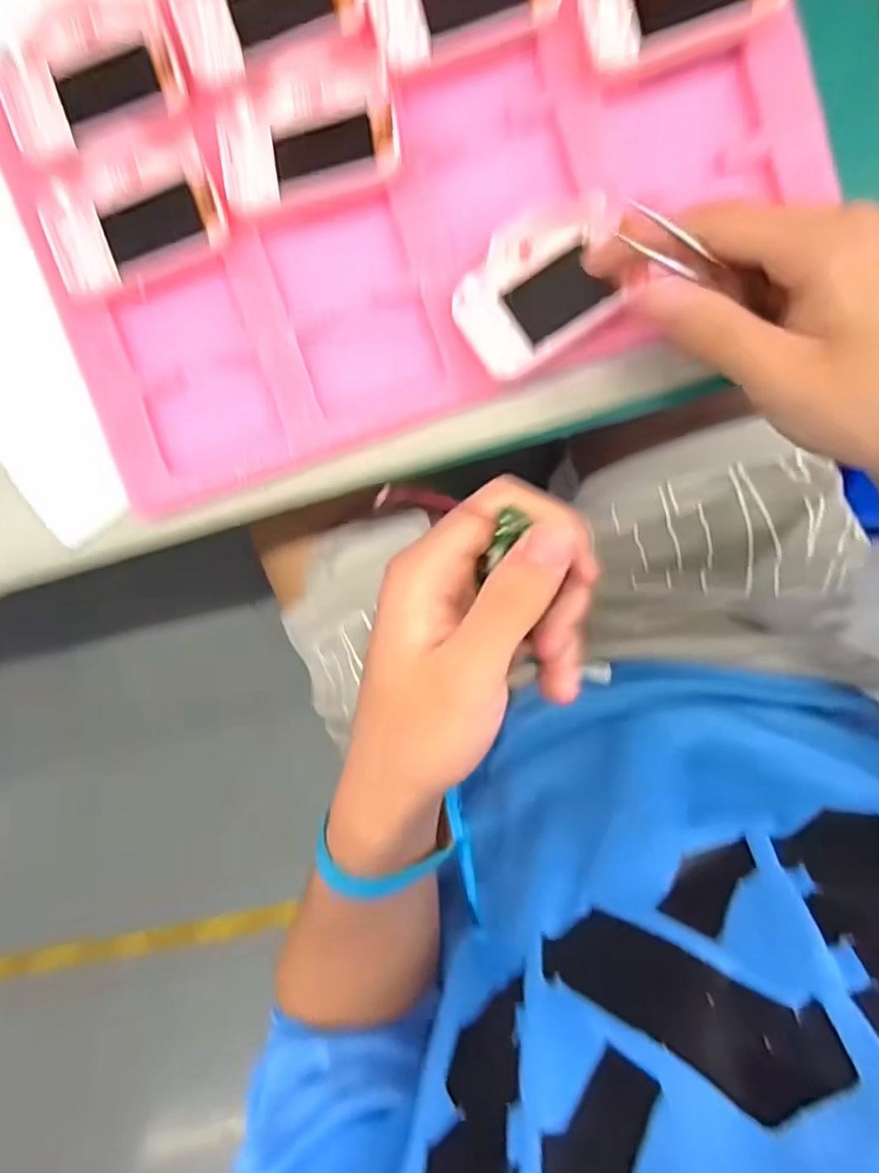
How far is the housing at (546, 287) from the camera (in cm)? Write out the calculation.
Endpoints: (456, 327), (620, 211)
Physical size ≈ 9.4 cm
Apparent size = sqrt((620 - 456)^2 + (327 - 211)^2) = 201 px
Focal length ≈ 620 px
Depth = focal length * physical size / apparent size = 620 * 9.4 / 201 = 29.0 cm
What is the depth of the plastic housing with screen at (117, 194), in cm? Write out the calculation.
Endpoints: (49, 248), (209, 177)
Physical size ≈ 8.4 cm
Apparent size = sqrt((209 - 49)^2 + (248 - 177)^2) = 175 px
Depth = focal length * physical size / apparent size = 620 * 8.4 / 175 = 29.8 cm
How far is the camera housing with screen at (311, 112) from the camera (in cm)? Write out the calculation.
Endpoints: (218, 159), (391, 104)
Physical size ≈ 8.4 cm
Apparent size = sqrt((391 - 218)^2 + (159 - 104)^2) = 182 px
Depth = focal length * physical size / apparent size = 620 * 8.4 / 182 = 28.6 cm
